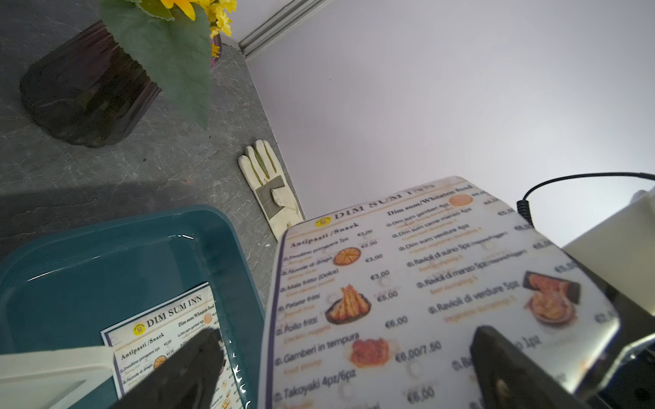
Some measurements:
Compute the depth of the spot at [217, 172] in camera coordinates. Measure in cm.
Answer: 52.4 cm
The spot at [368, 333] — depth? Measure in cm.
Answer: 11.4 cm
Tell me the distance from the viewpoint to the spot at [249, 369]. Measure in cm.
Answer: 43.9 cm
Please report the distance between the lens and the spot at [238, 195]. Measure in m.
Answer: 0.555 m
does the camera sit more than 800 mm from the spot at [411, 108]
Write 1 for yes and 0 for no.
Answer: 0
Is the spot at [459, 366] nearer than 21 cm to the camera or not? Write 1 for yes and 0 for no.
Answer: 1
